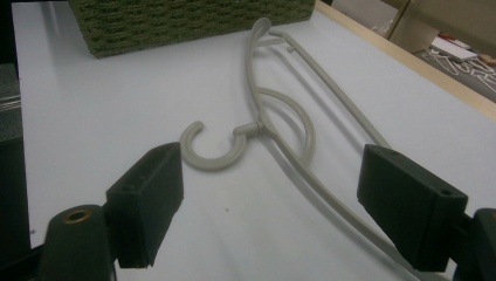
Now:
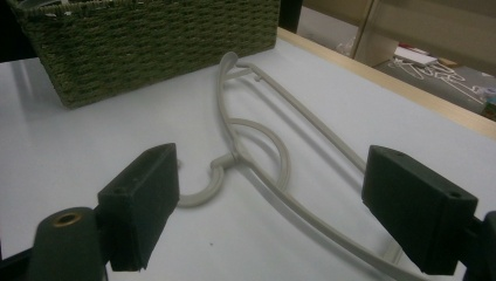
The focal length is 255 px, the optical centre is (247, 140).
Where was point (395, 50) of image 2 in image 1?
[433, 41]
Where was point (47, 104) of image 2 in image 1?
[74, 50]
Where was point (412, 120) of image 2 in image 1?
[449, 113]
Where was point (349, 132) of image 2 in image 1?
[379, 118]
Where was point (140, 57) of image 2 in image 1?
[172, 12]
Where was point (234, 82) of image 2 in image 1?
[264, 50]
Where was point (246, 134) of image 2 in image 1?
[272, 105]
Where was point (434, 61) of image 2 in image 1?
[473, 57]
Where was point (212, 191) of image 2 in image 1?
[233, 158]
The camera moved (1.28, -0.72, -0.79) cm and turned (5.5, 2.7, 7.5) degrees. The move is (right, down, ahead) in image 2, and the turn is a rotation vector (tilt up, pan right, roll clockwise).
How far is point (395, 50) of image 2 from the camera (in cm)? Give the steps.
Same point in image 1: (433, 41)
Lens distortion: small
With the camera's turn undone = (433, 41) rotated by (-5.5, -2.7, -7.5) degrees = (397, 50)
Parallax in x = 397 - 395 = 2 px, too small to triangulate
Depth ~ 208.0 cm
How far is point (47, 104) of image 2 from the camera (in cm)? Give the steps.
Same point in image 1: (74, 50)
Lens distortion: small
With the camera's turn undone = (74, 50) rotated by (-5.5, -2.7, -7.5) degrees = (52, 98)
Parallax in y = 98 - 104 = -6 px, too small to triangulate
Depth ~ 33.7 cm
